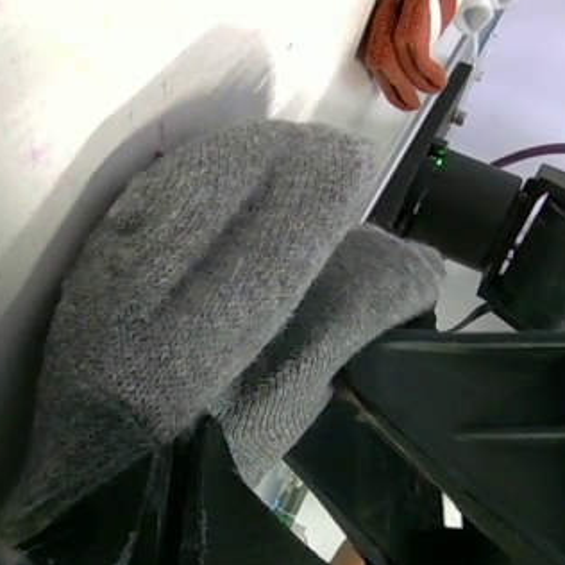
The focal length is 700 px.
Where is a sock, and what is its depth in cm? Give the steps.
Pixel: (204, 258)
Edges: (2, 531), (301, 125)
Size in the image = sqrt((301 - 2)^2 + (531 - 125)^2) = 504 px
Actual size: about 8.3 cm
Distance = focal length * actual size / size in the image = 700 * 8.3 / 504 = 11.5 cm
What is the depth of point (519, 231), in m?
0.41
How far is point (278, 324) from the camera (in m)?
0.12
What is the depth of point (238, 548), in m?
0.08
